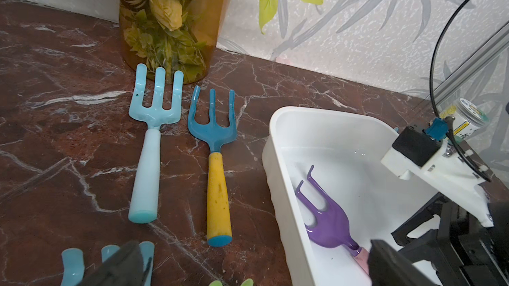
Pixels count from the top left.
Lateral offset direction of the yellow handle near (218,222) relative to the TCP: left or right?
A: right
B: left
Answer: B
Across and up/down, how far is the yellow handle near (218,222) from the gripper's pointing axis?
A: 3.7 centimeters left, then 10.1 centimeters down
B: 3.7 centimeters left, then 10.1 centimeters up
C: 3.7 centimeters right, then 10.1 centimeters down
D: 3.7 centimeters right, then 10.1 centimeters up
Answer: A
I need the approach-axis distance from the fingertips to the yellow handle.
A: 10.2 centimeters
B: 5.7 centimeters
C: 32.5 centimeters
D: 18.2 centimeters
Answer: A
